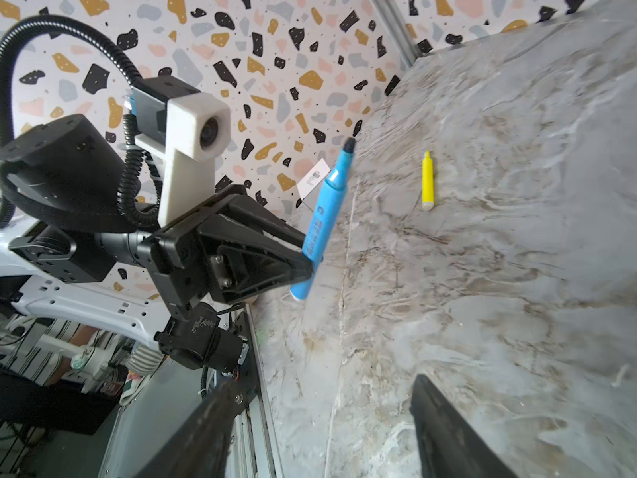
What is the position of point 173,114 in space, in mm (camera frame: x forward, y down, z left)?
(150, -65, 80)

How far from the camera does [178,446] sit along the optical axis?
6.6 centimetres

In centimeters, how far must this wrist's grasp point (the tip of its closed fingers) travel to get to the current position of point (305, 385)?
30.9

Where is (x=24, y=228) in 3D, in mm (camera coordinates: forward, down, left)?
(263, -10, 283)

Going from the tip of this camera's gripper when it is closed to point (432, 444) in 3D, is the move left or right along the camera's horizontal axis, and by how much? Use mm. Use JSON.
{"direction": "right", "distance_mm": 31}

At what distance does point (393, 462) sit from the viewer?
249 mm

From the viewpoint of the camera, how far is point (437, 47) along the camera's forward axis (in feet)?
2.161

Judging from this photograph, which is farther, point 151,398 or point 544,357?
point 151,398

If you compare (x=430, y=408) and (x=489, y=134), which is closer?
(x=430, y=408)

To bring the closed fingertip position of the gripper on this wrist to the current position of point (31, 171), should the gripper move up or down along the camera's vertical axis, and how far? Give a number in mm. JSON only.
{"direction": "up", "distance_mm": 89}

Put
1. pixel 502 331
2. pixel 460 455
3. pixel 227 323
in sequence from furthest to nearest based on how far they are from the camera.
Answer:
pixel 227 323 → pixel 502 331 → pixel 460 455

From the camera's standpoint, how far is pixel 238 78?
0.634 meters

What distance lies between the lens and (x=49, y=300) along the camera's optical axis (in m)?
0.383

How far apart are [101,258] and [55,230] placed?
0.040 meters

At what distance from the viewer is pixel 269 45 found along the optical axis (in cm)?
63.0

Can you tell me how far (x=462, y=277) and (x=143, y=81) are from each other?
322mm

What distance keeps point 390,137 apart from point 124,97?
0.576 metres

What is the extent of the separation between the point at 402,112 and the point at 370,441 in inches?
22.66

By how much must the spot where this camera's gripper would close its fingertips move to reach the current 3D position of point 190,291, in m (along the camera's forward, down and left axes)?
(0.097, -0.015, 0.094)

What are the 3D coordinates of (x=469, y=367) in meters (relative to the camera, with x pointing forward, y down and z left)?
(0.246, 0.111, -0.141)

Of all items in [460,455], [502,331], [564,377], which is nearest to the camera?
[460,455]

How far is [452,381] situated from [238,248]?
22.7 centimetres

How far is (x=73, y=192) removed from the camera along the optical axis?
0.613 ft

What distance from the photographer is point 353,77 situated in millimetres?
713

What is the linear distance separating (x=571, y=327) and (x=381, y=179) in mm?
355

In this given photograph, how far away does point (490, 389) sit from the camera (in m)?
0.227

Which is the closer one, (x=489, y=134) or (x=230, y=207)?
(x=230, y=207)
